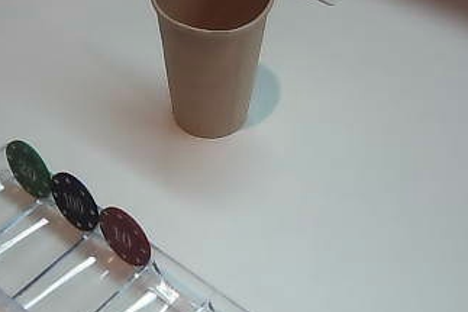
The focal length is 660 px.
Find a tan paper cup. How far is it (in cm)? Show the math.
Position in the image: (212, 45)
Opposite edges: (161, 36), (258, 58)
Size in pixels = √((258 − 161)² + (58 − 36)²) = 99 px
Actual size ≈ 6.0 cm
Distance = focal length × actual size / size in pixels = 660 × 6.0 / 99 = 40.0 cm
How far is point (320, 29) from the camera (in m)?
0.519
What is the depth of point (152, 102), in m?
0.468
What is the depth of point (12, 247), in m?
0.390
